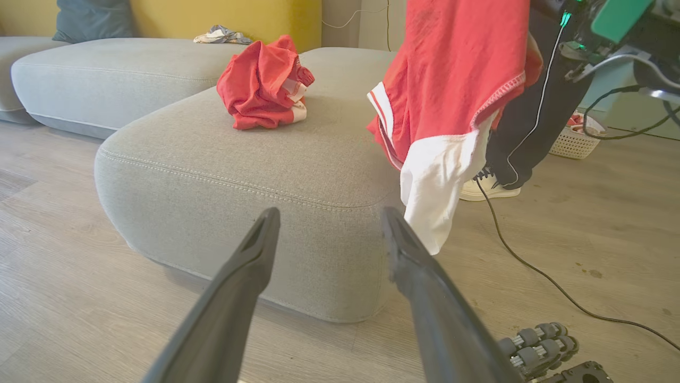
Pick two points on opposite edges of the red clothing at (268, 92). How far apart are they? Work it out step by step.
True span ≈ 12.3 cm
Edges: (248, 46), (283, 123)
Span in pixels = sqrt((283 - 248)^2 + (123 - 46)^2) = 85 px
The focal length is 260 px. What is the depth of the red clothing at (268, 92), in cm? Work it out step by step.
Distance = focal length * true span / span in pixels = 260 * 12.3 / 85 = 37.6 cm
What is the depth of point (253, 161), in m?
0.374
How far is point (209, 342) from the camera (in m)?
0.061
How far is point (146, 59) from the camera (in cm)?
87.2
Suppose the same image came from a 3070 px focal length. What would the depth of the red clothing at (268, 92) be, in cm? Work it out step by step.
Distance = focal length * true span / span in pixels = 3070 * 12.3 / 85 = 444.2 cm
